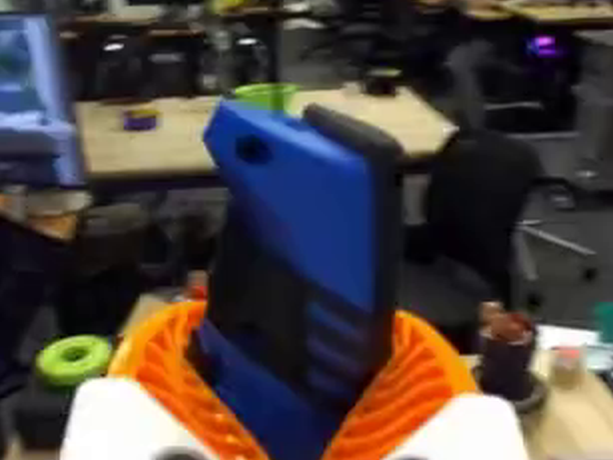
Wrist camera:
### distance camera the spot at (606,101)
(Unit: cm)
approx. 397.1 cm

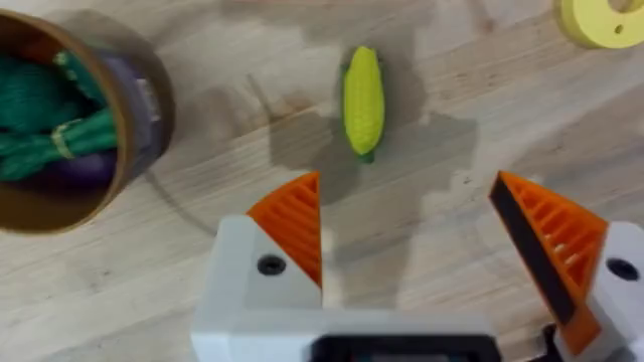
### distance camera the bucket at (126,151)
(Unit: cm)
approx. 23.8 cm

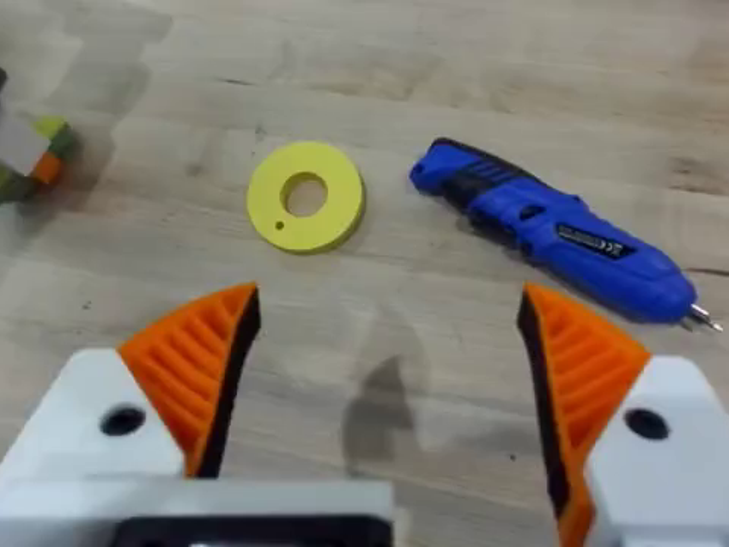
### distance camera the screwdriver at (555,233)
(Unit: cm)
approx. 36.9 cm

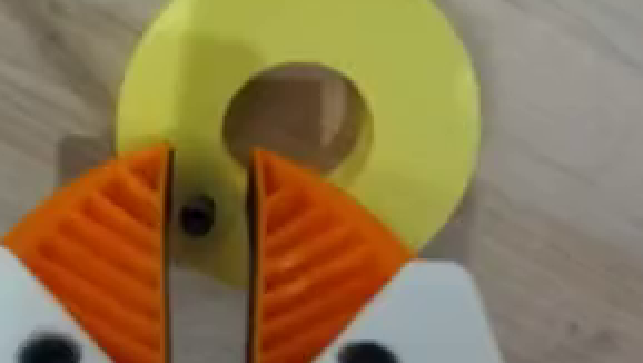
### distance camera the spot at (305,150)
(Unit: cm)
approx. 22.2 cm

